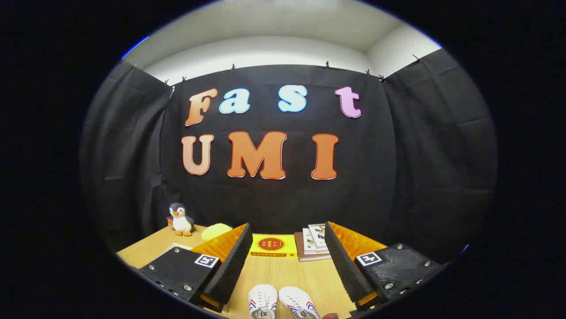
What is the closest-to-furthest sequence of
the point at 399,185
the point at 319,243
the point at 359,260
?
the point at 359,260 < the point at 319,243 < the point at 399,185

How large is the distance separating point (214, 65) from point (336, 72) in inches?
44.65

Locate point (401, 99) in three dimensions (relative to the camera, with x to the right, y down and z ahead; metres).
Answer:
(0.884, -0.591, 0.747)

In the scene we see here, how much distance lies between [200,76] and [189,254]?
1524mm

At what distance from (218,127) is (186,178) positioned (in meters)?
0.510

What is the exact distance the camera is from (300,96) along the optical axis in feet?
2.923

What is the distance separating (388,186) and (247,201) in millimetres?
980

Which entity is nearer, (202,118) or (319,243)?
(319,243)

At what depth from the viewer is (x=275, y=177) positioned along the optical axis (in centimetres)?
88.1

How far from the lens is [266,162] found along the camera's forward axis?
0.882 m

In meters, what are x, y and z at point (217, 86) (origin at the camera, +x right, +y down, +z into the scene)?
(-0.568, -0.731, 0.905)

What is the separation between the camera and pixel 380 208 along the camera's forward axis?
2.759 feet

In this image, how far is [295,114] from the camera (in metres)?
0.886

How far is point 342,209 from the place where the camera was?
0.870 m

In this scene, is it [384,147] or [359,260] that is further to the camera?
[384,147]

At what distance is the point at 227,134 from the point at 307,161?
1.851 ft

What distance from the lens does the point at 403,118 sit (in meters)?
0.762

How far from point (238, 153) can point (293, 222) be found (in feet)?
2.044

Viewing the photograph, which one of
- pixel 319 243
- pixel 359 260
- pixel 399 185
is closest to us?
pixel 359 260

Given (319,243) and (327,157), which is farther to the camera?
(327,157)

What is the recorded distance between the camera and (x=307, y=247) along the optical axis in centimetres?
54.9

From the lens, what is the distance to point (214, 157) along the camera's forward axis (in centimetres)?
89.8

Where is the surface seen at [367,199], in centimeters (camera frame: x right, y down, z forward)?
(53.5, 26.1, 85.1)
